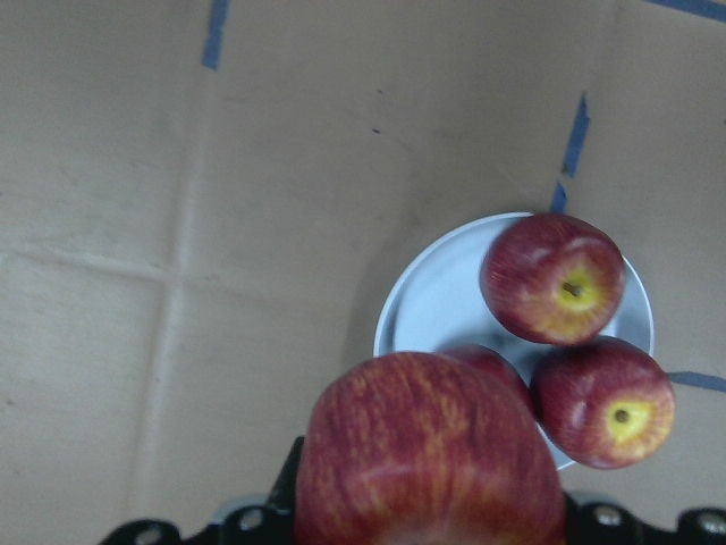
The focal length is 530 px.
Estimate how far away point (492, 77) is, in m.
0.33
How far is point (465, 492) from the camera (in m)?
0.11
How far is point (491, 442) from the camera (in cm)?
11.4
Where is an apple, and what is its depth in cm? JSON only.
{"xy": [553, 271], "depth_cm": 27.8}
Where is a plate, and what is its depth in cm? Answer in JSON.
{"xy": [435, 311], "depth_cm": 34.8}
